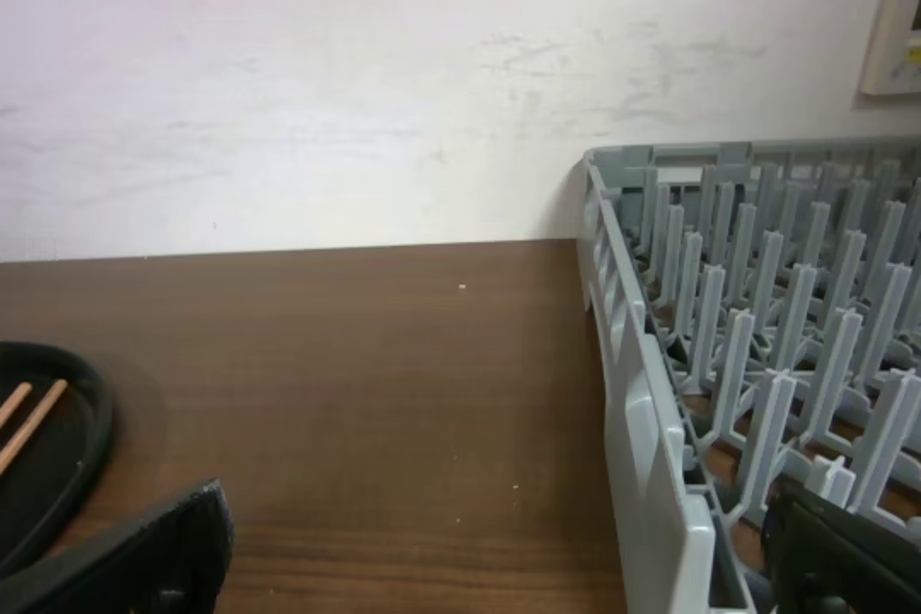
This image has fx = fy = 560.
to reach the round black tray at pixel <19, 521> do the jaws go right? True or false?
false
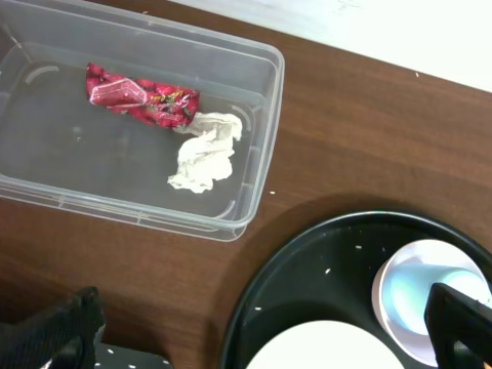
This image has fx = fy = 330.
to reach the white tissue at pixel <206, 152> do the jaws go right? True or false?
false
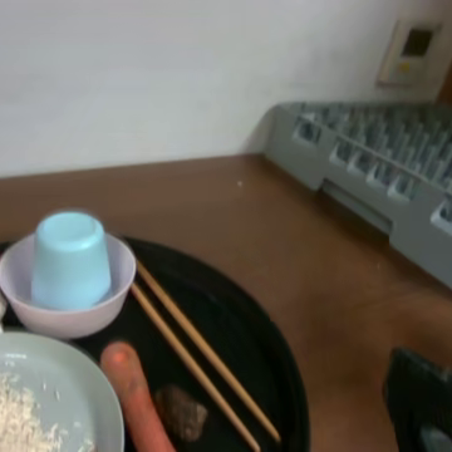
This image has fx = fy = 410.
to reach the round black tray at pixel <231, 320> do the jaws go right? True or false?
true
